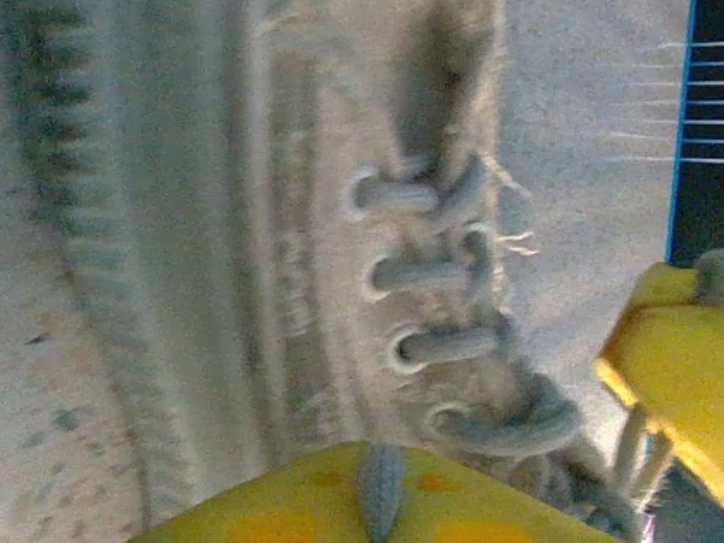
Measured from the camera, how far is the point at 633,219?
18.58 inches

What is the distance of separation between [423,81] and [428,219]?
33 millimetres

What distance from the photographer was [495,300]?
0.414ft

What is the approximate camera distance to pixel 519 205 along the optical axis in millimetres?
283

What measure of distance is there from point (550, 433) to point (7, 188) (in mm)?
98

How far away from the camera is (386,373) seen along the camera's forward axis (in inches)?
4.33

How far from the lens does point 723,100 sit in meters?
0.631

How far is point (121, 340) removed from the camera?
110mm

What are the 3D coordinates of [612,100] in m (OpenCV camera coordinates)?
(0.149, -0.101, 0.390)

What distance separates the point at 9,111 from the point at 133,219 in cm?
3.1

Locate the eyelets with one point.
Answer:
[380, 280]

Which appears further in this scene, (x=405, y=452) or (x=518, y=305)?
(x=518, y=305)

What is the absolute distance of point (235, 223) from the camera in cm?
8.8

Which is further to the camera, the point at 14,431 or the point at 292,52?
the point at 14,431

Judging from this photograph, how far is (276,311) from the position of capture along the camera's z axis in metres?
0.093

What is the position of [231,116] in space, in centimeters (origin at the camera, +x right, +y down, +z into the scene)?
(-1.6, -2.0, 8.4)

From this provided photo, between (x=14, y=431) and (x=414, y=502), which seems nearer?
(x=414, y=502)
